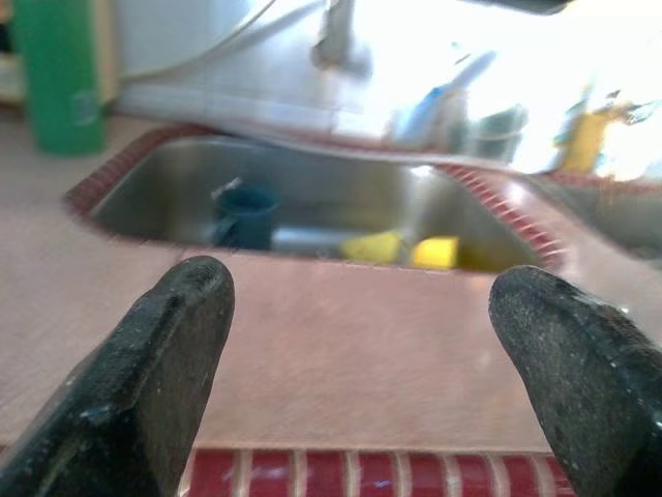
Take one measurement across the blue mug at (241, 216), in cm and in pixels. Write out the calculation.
Physical size ≈ 7.0 cm
Endpoints: (217, 213), (273, 221)
Size in pixels = √((273 − 217)² + (221 − 213)²) = 57 px
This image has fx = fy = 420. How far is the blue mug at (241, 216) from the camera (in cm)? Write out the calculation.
Distance from the camera = focal length × physical size / size in pixels = 420 × 7.0 / 57 = 51.6 cm
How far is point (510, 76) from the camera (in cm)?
65.0
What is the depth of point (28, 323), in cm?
19.0
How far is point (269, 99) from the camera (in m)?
0.629
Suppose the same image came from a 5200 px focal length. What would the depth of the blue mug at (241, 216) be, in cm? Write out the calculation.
Distance from the camera = focal length × physical size / size in pixels = 5200 × 7.0 / 57 = 638.6 cm
